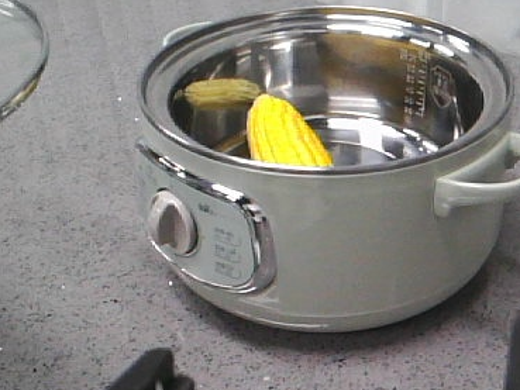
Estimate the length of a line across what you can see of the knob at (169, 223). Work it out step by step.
Real span ≈ 3.4 cm
Endpoints: (151, 205), (193, 247)
Apparent span = √((193 - 151)² + (247 - 205)²) = 59 px
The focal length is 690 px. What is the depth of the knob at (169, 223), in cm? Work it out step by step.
Depth = focal length · real span / apparent span = 690 · 3.4 / 59 = 39.8 cm
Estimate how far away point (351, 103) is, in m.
0.552
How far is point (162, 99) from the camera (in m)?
0.434
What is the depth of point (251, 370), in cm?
42.0
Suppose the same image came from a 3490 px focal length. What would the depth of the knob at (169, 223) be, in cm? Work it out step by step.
Depth = focal length · real span / apparent span = 3490 · 3.4 / 59 = 201.1 cm
